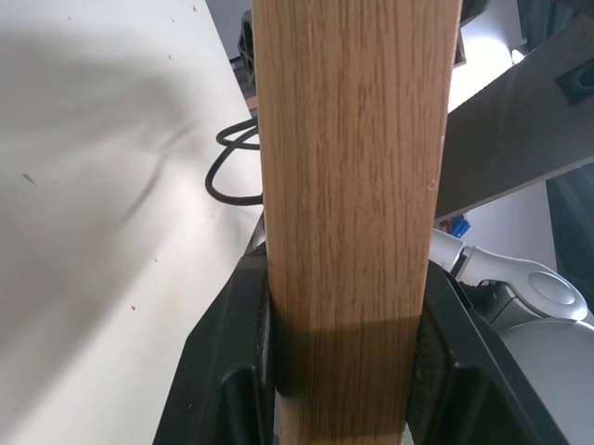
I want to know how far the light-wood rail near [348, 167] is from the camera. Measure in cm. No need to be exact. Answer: ~6 cm
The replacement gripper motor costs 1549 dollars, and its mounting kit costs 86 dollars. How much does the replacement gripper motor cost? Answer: 1549 dollars
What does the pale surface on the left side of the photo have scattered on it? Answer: Small dark and reddish specks
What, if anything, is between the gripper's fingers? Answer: A long, flat-faced piece with a brown wood grain is between the black fingers.
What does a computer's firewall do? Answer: It monitors network traffic and blocks connections that break its security rules.
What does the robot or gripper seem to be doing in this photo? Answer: Holding or moving an object
